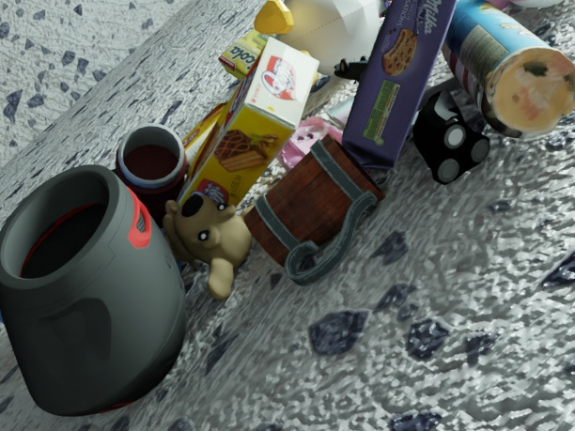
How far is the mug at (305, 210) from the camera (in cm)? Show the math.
Edges: (272, 259), (363, 169)
Real span parallel to the image plane ≈ 11.6 cm
Apparent span = √((363 − 272)² + (259 − 169)²) = 128 px
Focal length ≈ 860 px
Depth = focal length × real span / apparent span = 860 × 11.6 / 128 = 77.9 cm
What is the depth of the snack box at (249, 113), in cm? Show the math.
Edges: (301, 51), (213, 201)
Real span parallel to the image plane ≈ 19.5 cm
Apparent span = √((301 − 213)² + (201 − 51)²) = 174 px
Depth = focal length × real span / apparent span = 860 × 19.5 / 174 = 96.4 cm
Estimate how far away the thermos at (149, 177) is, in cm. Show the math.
Edges: (125, 135), (176, 197)
Real span parallel to the image plane ≈ 10.1 cm
Apparent span = √((176 − 125)² + (197 − 135)²) = 80 px
Depth = focal length × real span / apparent span = 860 × 10.1 / 80 = 108.6 cm
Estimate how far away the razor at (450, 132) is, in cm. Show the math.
Edges: (426, 99), (480, 163)
Real span parallel to the image plane ≈ 7.5 cm
Apparent span = √((480 − 426)² + (163 − 99)²) = 84 px
Depth = focal length × real span / apparent span = 860 × 7.5 / 84 = 76.8 cm
